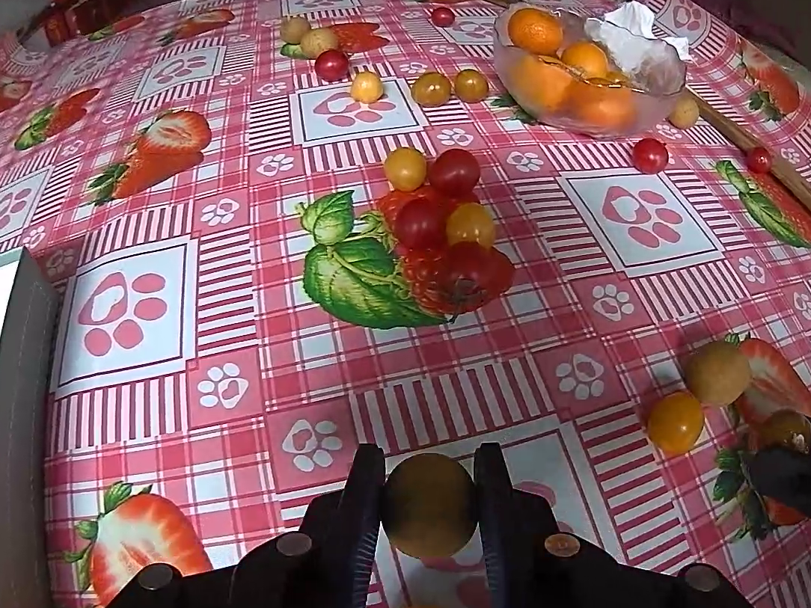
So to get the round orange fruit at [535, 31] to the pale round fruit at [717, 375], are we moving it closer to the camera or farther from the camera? closer
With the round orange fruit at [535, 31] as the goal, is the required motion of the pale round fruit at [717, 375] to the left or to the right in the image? left
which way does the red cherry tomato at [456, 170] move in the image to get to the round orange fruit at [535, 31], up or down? up
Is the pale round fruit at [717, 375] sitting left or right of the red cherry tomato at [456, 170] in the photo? right
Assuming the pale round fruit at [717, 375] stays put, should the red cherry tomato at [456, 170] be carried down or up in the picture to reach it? down
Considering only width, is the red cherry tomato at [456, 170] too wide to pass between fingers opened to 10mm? yep
